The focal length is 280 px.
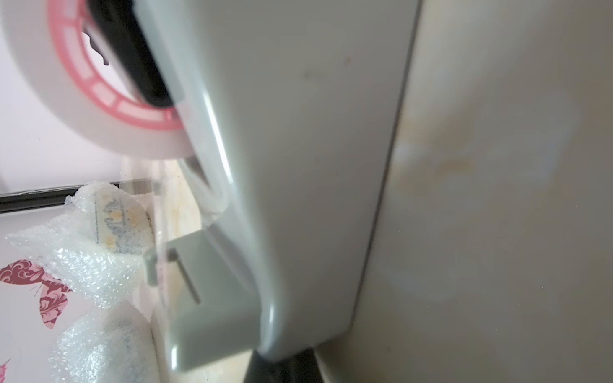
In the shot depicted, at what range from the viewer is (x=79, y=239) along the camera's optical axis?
0.847ft

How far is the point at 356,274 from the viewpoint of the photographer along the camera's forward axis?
0.243 feet

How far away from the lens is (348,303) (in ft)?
0.25

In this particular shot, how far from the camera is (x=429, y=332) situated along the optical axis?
64 mm

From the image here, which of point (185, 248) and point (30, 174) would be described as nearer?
point (185, 248)

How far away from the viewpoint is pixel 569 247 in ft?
0.14

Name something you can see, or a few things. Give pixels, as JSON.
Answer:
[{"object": "grey tape dispenser", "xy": [305, 146]}]

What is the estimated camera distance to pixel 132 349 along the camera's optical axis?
0.37m

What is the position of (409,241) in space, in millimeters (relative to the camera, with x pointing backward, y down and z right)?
(-64, 10, 22)

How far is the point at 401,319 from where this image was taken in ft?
0.23

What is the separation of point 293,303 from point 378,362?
0.03 meters

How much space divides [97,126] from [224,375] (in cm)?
17.0

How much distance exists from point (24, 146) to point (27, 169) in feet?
0.31

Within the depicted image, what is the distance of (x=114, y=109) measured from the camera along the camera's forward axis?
0.05 meters

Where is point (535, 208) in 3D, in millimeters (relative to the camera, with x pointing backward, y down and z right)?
(-46, 2, 35)

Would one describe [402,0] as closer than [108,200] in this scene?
Yes

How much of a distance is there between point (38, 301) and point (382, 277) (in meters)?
0.86

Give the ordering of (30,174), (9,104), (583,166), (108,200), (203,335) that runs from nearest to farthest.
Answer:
(583,166) < (203,335) < (108,200) < (9,104) < (30,174)
